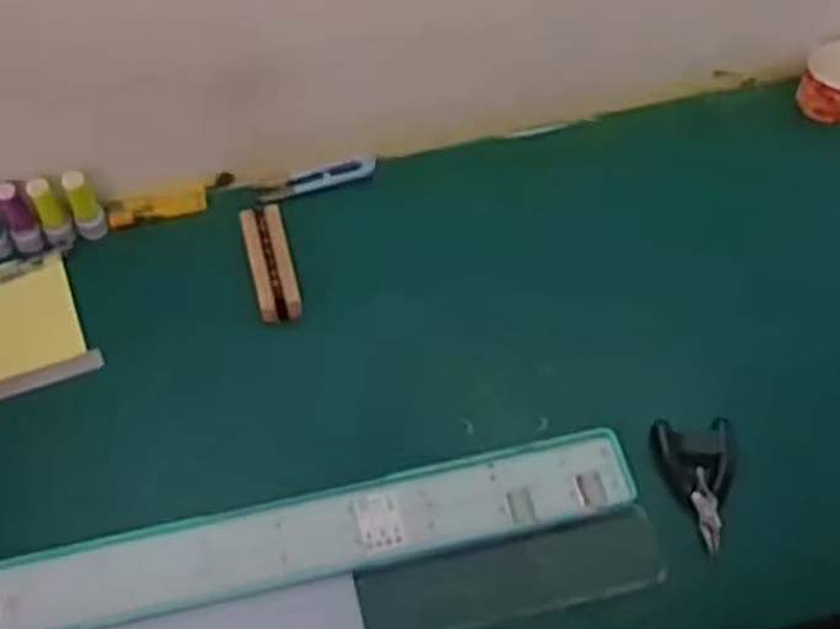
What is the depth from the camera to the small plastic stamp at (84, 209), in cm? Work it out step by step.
Opposite edges: (72, 170), (98, 239)
True size parallel to the image plane ≈ 5.8 cm
Size in the image = sqrt((98 - 72)^2 + (239 - 170)^2) = 74 px
Focal length ≈ 940 px
Distance = focal length * true size / size in the image = 940 * 5.8 / 74 = 73.7 cm
